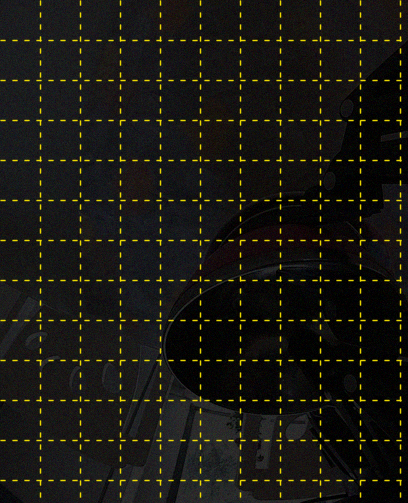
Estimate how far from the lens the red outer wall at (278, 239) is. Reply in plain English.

The depth is 93 millimetres.

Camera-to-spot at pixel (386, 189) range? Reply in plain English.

It's 181 millimetres away.

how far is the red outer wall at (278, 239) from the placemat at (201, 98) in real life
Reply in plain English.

I'd say 169 millimetres.

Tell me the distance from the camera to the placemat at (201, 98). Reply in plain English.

Looks like 188 millimetres.

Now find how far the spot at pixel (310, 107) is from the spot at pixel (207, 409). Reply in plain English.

~1755 millimetres

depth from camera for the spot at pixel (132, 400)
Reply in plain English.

The depth is 321 millimetres.

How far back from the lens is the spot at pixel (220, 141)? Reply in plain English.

The depth is 204 millimetres.

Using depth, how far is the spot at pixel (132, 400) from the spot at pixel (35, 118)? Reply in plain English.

Around 422 millimetres.

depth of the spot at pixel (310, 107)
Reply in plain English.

It's 180 millimetres away.

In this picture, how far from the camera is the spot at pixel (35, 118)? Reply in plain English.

I'd say 200 millimetres.

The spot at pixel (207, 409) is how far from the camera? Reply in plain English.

The depth is 1421 millimetres.

